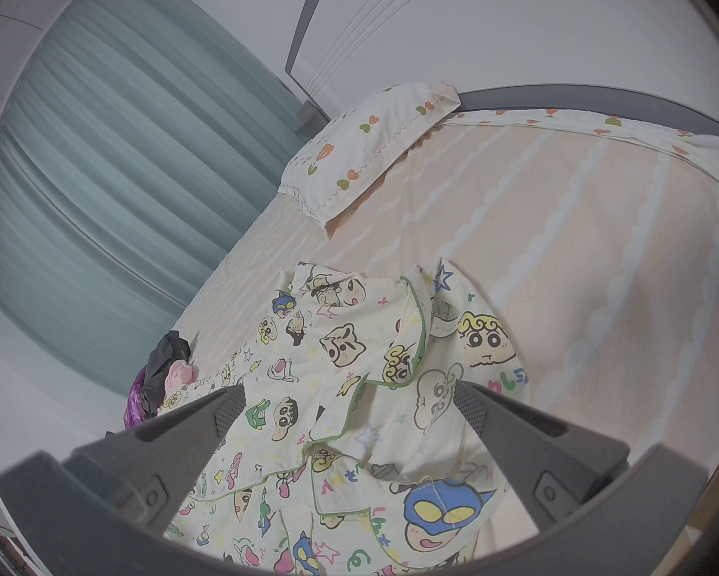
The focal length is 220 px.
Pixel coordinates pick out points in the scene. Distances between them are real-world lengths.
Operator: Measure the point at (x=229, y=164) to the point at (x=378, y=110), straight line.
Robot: 123.8 centimetres
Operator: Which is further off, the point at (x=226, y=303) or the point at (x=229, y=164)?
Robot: The point at (x=229, y=164)
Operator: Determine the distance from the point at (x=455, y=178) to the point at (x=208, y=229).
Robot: 154.7 centimetres
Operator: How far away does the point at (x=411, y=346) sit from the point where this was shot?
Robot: 16.3 centimetres
